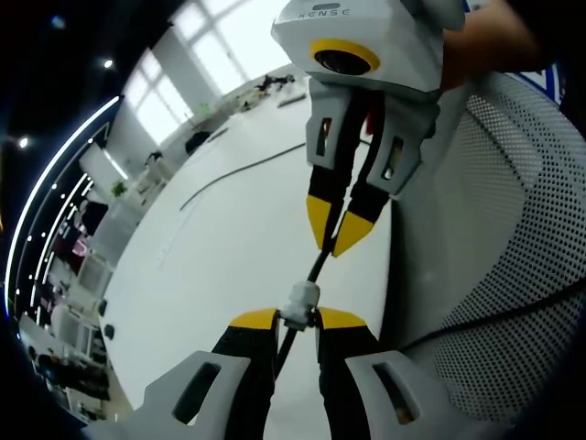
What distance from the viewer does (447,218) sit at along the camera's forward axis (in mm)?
225

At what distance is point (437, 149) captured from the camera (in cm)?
30.9

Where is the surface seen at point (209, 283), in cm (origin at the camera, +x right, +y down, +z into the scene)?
(-17.2, 12.2, 34.2)

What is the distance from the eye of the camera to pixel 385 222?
0.273m

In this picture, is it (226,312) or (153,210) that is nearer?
(226,312)

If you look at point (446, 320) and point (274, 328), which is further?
point (446, 320)

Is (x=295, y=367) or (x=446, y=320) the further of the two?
(x=295, y=367)

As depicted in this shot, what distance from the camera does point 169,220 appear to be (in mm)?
621

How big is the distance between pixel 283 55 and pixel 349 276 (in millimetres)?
2384

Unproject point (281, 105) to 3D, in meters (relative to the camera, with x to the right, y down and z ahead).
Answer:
(-0.082, -0.642, 0.938)

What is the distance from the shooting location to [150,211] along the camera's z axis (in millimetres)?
851

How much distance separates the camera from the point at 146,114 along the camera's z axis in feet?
7.804

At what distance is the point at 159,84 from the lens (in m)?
1.918

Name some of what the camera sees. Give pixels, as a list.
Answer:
- small white cable gland [299, 301]

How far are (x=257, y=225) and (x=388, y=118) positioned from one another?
0.331m

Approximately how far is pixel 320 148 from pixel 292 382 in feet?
0.843

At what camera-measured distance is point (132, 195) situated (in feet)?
7.351

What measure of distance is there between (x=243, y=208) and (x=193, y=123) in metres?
2.922
